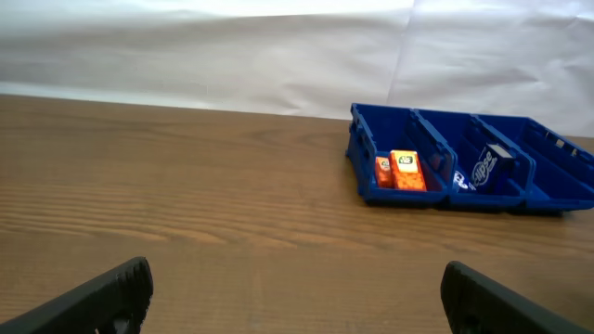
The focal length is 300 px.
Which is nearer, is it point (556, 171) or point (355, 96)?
point (556, 171)

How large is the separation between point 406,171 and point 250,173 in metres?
0.21

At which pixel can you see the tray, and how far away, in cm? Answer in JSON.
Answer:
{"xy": [362, 153], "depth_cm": 40.0}

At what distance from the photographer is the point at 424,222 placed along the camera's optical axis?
0.37 metres

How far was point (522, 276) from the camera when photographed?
311 millimetres

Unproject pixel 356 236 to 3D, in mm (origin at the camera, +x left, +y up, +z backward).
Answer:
(-76, -78, -341)

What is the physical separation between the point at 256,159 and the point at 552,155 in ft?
1.43

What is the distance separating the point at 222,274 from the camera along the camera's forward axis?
11.14 inches

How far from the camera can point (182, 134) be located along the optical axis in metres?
0.50

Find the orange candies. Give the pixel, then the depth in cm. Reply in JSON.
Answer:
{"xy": [401, 172], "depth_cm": 38.6}

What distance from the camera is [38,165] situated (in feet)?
1.30

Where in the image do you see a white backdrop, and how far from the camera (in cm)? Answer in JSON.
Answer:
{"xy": [279, 56], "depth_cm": 54.5}

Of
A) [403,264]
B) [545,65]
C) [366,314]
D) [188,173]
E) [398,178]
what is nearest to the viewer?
[366,314]

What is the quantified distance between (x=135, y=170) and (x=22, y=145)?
18.3cm

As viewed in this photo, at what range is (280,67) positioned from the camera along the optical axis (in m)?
0.56

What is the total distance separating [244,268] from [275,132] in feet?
0.98

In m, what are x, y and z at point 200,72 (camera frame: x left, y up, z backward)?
(0.167, 0.177, -0.560)

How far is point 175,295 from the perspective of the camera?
0.853 ft

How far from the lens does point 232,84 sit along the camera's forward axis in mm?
573

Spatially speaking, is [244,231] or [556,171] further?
[556,171]
